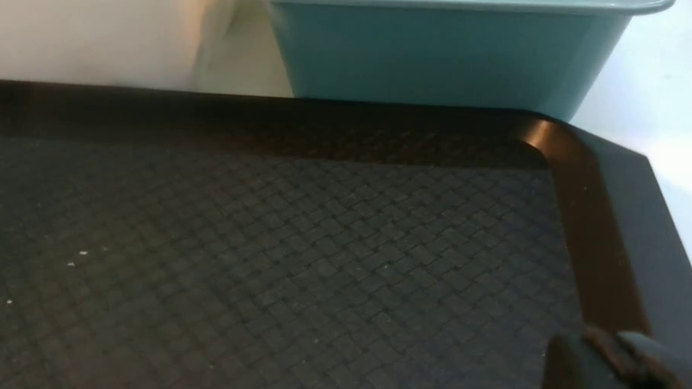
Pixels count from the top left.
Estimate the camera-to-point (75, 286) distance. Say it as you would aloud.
Three hundred nine millimetres.
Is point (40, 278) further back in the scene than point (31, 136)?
No.
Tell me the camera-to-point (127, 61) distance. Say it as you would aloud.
Four hundred eighteen millimetres.
